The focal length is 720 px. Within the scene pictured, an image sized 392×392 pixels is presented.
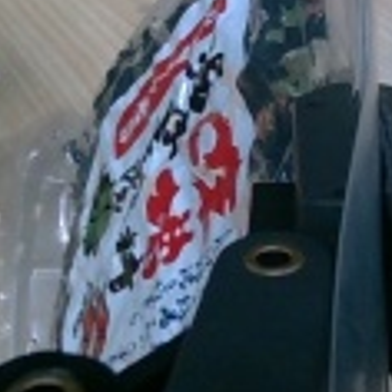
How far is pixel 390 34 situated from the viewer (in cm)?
32.7

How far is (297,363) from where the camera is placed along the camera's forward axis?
60mm

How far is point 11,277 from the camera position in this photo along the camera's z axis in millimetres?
313

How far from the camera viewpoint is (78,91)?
34.7 cm

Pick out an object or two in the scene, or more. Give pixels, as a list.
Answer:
- bag [194,134]

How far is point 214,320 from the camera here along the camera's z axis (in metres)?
0.066

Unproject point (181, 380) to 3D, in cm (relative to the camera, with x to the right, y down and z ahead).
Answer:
(-0.1, 1.4, 5.9)

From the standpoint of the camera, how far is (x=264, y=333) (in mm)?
64

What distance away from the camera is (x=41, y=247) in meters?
0.316

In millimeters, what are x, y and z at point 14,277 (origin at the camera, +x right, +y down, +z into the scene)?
(-72, 32, 313)

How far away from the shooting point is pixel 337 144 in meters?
0.090
